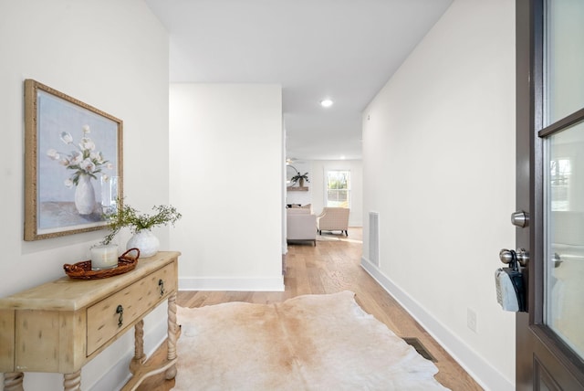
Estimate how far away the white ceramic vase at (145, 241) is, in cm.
155.6
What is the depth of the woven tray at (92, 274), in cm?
116.8
